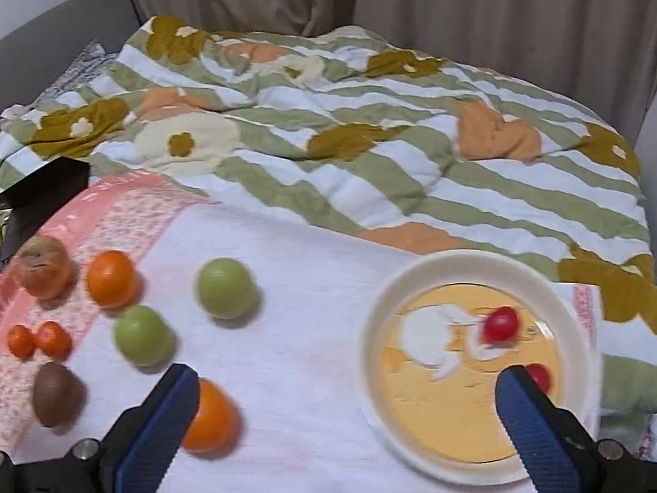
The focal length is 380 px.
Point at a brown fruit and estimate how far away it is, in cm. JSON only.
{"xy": [59, 391], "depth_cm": 24.4}
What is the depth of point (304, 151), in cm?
75.6
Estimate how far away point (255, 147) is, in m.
0.775
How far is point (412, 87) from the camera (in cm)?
94.1
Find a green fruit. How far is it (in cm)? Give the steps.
Pixel: (225, 284)
Opposite edges: (211, 260), (239, 317)
Size in the image = √((239 - 211)² + (317 - 260)²) = 64 px
Actual size ≈ 5.3 cm
Distance = focal length · actual size / size in the image = 380 · 5.3 / 64 = 31.5 cm
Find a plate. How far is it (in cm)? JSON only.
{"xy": [470, 267], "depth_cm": 32.9}
